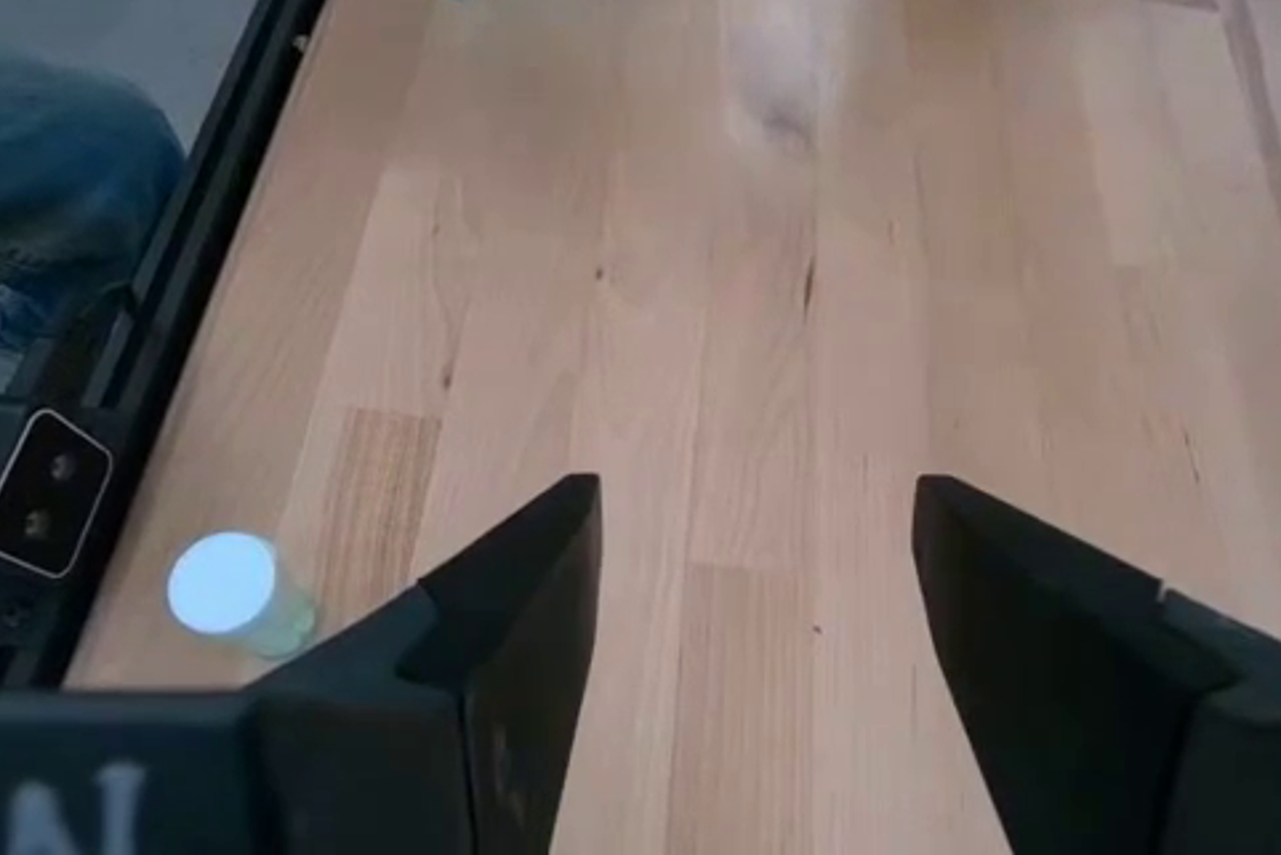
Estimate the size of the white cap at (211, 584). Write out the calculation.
Real size ≈ 2.7 cm
Edges: (169, 584), (275, 584)
Size in the image = 275 − 169 = 106 px
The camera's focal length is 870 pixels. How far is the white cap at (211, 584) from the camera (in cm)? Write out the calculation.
Depth = focal length × real size / size in the image = 870 × 2.7 / 106 = 22.2 cm
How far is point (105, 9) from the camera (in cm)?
126.8
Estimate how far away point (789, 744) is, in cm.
28.8
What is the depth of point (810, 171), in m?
0.399
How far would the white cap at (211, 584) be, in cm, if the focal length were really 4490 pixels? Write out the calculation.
Depth = focal length × real size / size in the image = 4490 × 2.7 / 106 = 114.4 cm
